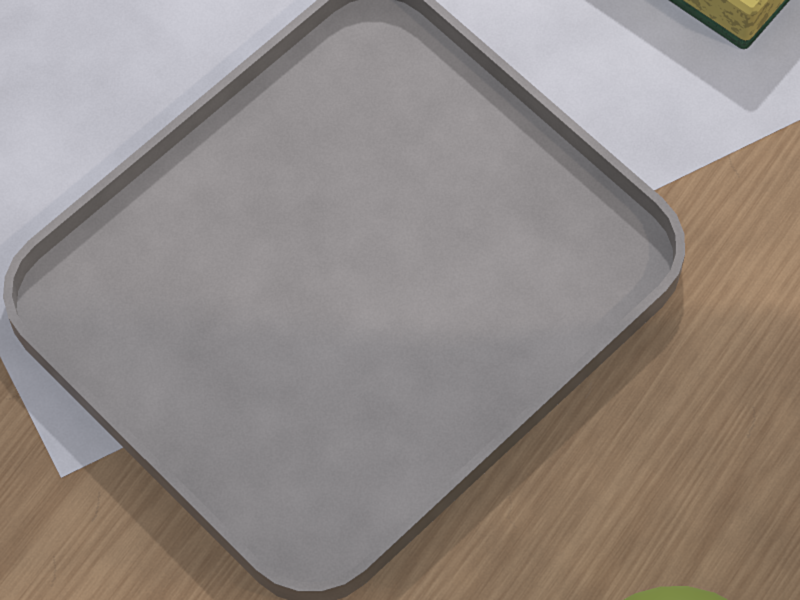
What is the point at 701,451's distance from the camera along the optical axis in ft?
3.01

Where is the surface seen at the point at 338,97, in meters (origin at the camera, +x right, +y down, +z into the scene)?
(-0.024, -0.079, 0.976)

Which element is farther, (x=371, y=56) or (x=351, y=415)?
(x=371, y=56)

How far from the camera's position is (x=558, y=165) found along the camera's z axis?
37.91 inches

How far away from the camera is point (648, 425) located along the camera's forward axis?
36.29 inches

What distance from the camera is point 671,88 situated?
98.0 cm

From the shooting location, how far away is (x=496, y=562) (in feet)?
2.95

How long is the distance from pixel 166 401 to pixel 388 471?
0.282 ft

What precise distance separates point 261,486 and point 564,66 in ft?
0.69

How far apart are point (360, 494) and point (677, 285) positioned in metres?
0.14

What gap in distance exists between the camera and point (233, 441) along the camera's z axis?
36.10 inches

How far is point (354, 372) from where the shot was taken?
92.8 centimetres

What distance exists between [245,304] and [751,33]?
224 millimetres

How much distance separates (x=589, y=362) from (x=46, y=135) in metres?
0.23

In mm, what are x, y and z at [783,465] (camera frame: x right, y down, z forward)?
(139, 60, 915)

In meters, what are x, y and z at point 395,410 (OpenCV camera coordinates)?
(-0.002, 0.040, 0.922)

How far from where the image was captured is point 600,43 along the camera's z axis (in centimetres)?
98.9

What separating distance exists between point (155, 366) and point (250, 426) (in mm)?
43

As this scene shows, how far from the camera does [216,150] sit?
0.97m

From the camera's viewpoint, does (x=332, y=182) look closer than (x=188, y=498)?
No
